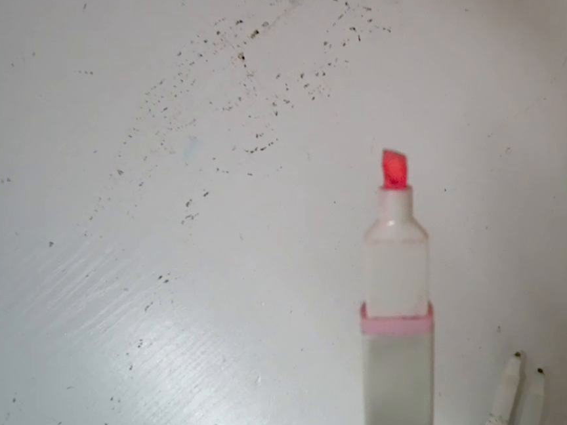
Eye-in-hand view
Measured from the camera, point [351, 391] is nineteen centimetres away.
Taking depth into account, point [270, 339] and point [297, 35] are fourteen centimetres apart.
The vector from point [336, 181] to point [294, 407] has a length of ten centimetres.
The range from the camera to point [294, 407] is twenty centimetres.
Point [403, 37] is more remote from the camera than point [560, 292] by four centimetres.
